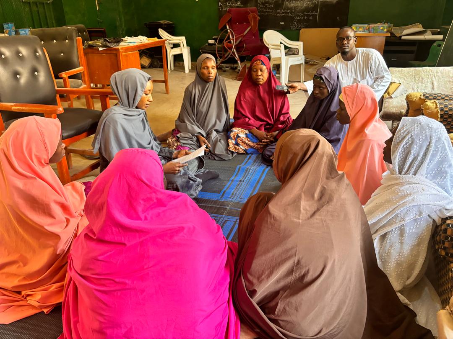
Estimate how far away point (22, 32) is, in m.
4.643
